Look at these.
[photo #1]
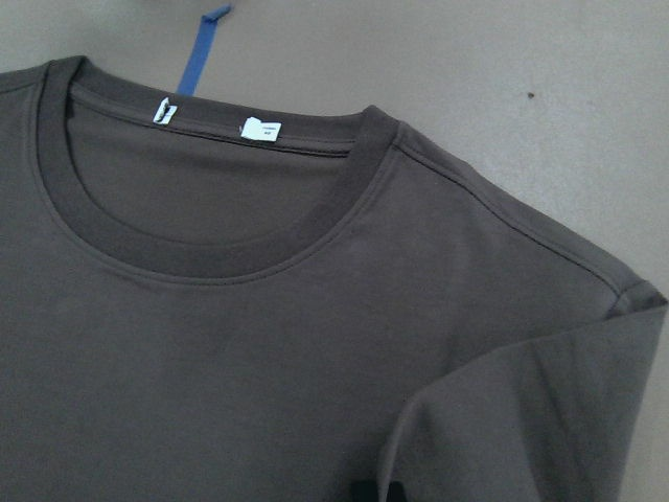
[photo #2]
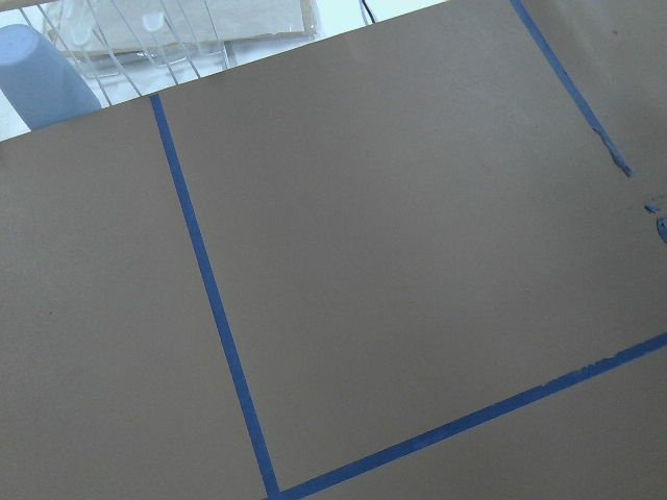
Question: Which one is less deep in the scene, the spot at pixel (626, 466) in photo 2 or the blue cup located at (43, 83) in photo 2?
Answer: spot at pixel (626, 466) in photo 2

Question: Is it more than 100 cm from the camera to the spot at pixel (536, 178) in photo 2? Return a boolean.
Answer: False

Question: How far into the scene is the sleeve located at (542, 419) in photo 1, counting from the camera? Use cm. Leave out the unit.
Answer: 19.4

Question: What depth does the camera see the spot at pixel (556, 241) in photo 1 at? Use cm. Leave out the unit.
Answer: 23.0

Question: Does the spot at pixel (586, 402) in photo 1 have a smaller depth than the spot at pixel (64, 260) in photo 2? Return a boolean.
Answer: True

